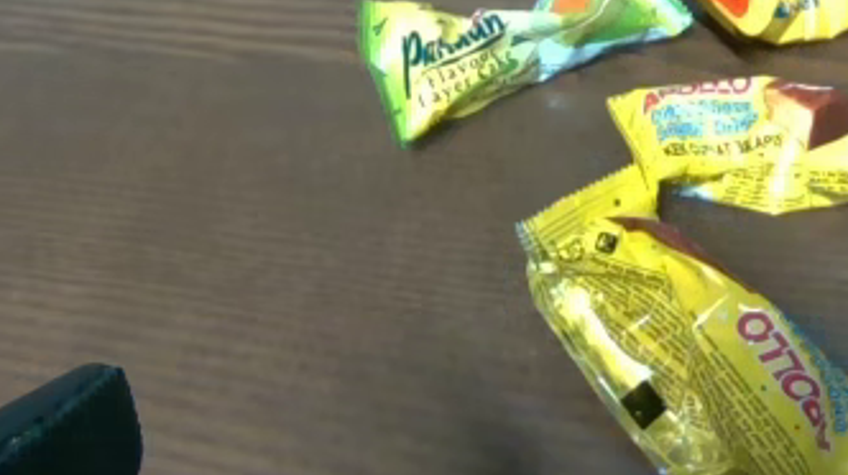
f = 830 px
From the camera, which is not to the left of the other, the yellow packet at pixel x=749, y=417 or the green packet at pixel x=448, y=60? The yellow packet.
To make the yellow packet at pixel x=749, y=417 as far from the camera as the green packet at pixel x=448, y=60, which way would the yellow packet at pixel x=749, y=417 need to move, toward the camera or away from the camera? Away from the camera.
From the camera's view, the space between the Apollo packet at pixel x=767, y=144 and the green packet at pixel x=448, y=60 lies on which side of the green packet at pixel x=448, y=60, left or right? Right.
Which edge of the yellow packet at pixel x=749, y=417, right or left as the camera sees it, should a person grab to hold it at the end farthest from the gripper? Right.
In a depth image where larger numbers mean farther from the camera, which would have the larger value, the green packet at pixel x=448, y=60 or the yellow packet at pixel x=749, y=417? The green packet.
